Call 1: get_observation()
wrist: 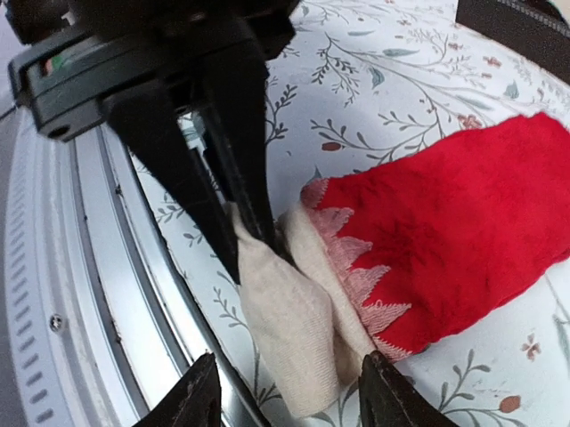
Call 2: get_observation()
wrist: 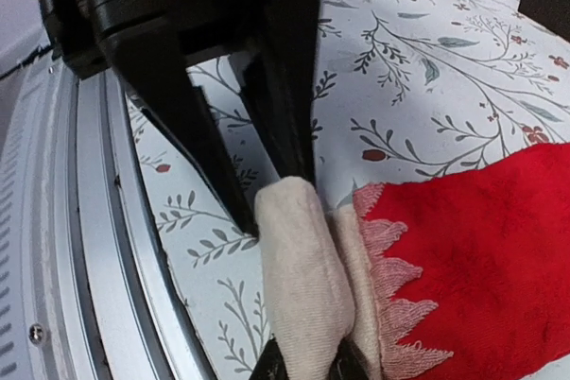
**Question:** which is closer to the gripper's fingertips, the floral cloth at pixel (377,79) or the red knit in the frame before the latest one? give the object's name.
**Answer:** The red knit

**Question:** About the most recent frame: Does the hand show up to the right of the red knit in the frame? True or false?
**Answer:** False

